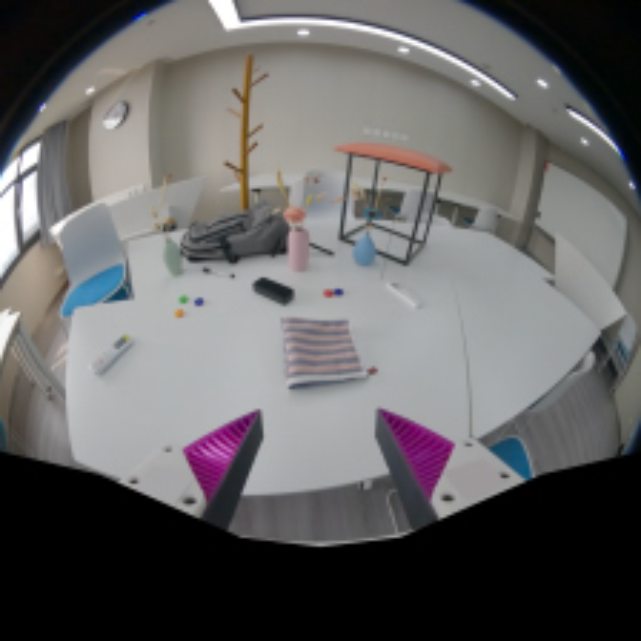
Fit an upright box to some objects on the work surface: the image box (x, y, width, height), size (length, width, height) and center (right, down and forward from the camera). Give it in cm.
striped cloth pouch: [280, 318, 89, 71], [18.4, 17.6, 3.1], [0.0, 7.2, 59.3] cm

